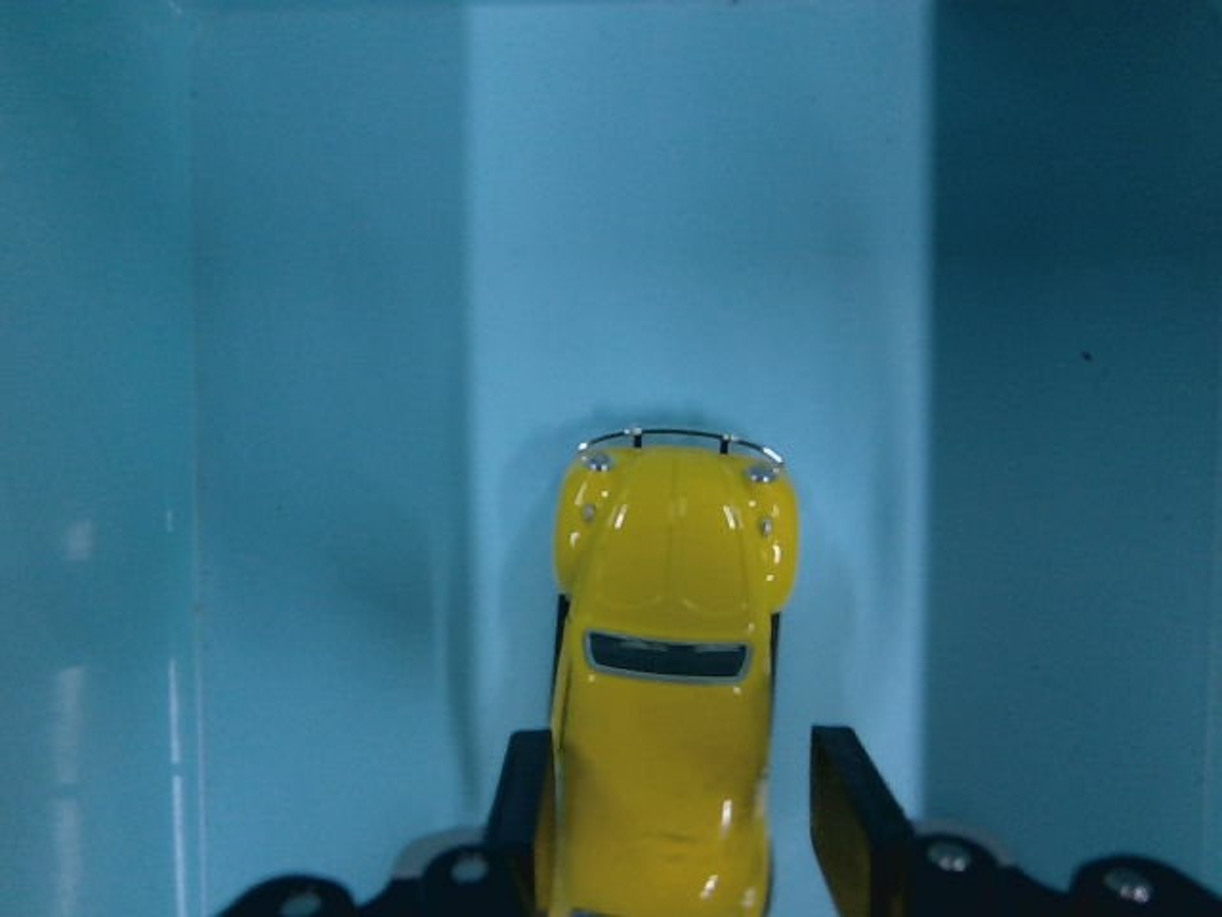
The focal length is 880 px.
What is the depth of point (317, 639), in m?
0.194
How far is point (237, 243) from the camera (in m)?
0.190
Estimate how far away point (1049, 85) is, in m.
0.178
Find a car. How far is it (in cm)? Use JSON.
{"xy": [669, 650], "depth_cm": 15.3}
